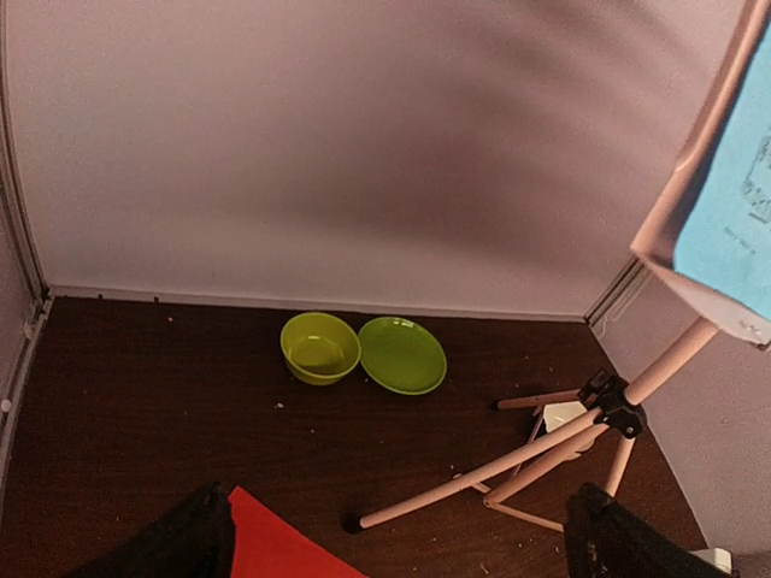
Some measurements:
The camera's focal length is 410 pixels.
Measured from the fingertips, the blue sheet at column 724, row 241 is 0.14 m away.
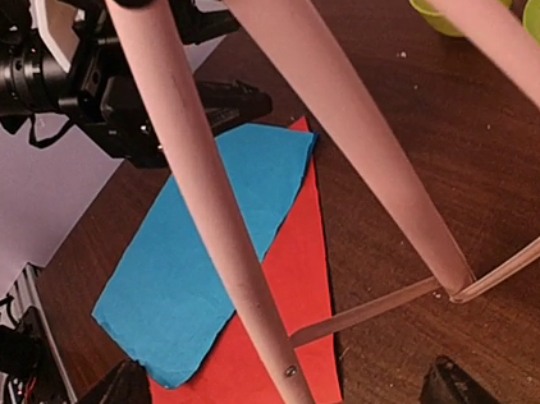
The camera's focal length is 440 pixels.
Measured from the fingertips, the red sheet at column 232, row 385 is 0.27 m away.
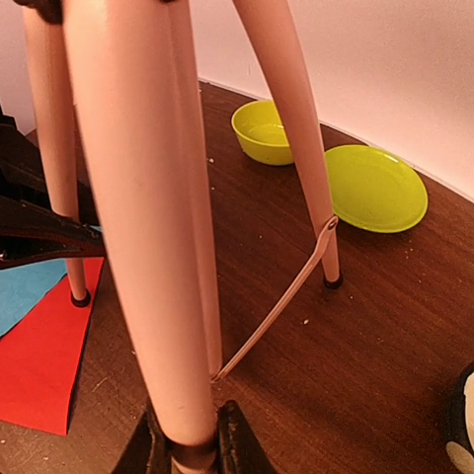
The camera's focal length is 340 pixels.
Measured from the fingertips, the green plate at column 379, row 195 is 0.37 m away.
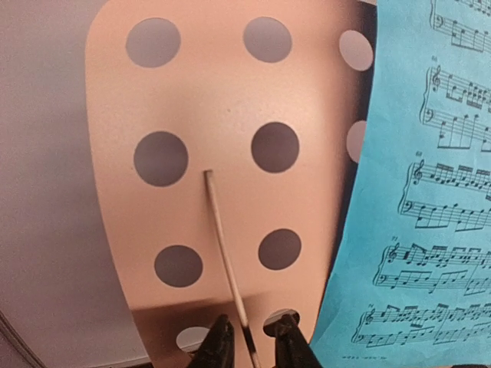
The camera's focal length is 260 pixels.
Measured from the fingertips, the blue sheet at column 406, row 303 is 0.07 m away.
